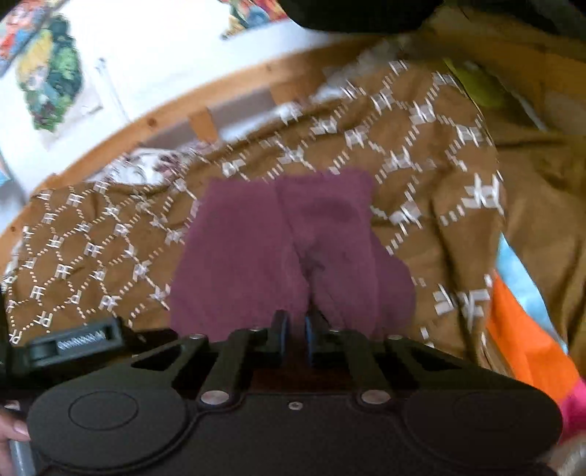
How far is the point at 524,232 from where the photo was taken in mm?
161

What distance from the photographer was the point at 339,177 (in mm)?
287

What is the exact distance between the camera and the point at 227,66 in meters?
0.51

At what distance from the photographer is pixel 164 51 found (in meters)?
0.46

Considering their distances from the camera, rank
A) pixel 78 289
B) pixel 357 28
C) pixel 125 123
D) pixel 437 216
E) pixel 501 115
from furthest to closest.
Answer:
pixel 125 123
pixel 78 289
pixel 357 28
pixel 501 115
pixel 437 216

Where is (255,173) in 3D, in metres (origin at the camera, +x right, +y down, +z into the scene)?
(-0.062, -0.118, 0.393)

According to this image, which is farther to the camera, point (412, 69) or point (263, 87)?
point (263, 87)

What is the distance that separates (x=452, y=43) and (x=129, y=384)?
619 mm

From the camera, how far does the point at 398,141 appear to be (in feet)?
1.01

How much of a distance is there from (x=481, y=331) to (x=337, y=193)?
174mm

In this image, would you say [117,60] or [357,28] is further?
[117,60]

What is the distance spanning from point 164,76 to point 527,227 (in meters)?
0.72

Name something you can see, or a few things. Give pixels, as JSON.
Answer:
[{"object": "maroon knit garment", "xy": [278, 253]}]

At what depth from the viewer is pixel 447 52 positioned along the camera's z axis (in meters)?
0.33

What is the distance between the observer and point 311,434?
0.161ft

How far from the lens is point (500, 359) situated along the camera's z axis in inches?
5.11

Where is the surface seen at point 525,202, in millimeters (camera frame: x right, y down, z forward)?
(195, -43, 170)

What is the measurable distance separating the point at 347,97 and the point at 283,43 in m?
0.30
